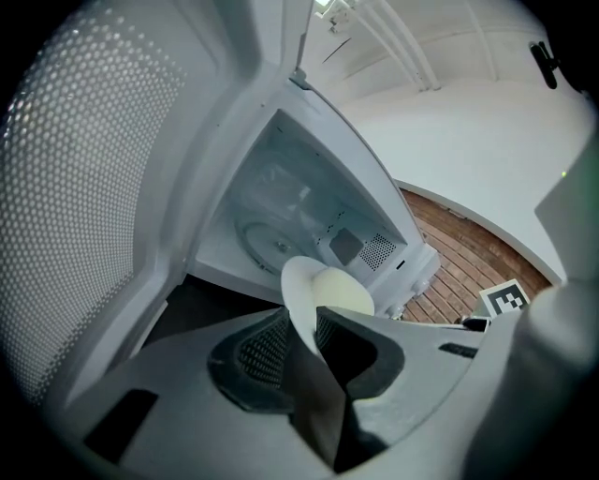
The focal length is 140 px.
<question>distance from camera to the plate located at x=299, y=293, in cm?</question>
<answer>around 11.5 centimeters</answer>
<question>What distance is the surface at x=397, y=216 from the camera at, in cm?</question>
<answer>around 17.8 centimeters</answer>
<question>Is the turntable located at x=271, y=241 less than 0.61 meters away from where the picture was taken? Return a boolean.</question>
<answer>true</answer>
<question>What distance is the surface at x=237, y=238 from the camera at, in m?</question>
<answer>around 0.229 meters</answer>
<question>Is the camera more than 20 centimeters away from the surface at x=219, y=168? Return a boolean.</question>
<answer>false</answer>
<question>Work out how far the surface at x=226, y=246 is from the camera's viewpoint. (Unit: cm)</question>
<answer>around 19.6 centimeters</answer>
